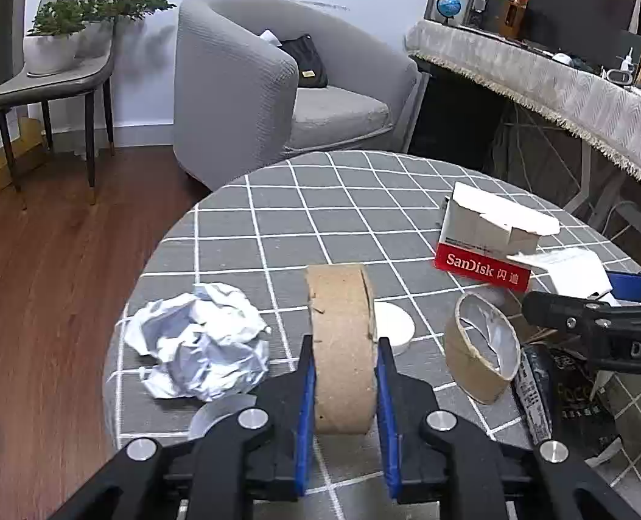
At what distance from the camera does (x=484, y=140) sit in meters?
1.620

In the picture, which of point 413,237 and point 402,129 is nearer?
point 413,237

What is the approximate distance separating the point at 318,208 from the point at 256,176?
6.4 centimetres

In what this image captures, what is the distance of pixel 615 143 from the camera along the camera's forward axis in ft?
2.237

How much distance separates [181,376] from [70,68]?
52.44 inches

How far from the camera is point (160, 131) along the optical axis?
145.9cm

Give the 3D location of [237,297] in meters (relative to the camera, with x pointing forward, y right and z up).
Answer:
(0.152, -0.035, -0.015)

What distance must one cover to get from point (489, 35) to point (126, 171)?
1.461 meters

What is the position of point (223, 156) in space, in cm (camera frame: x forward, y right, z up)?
(95.0, -26.1, 27.6)

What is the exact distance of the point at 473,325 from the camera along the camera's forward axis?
21.0cm

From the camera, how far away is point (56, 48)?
0.828m

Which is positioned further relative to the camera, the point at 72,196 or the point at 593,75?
the point at 72,196

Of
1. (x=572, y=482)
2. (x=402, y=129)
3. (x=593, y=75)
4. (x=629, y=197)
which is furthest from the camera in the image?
(x=402, y=129)

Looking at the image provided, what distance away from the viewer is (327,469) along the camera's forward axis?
0.436 feet

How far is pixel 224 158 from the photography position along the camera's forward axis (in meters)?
0.951

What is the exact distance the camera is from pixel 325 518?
11.6cm

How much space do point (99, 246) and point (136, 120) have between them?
0.739 metres
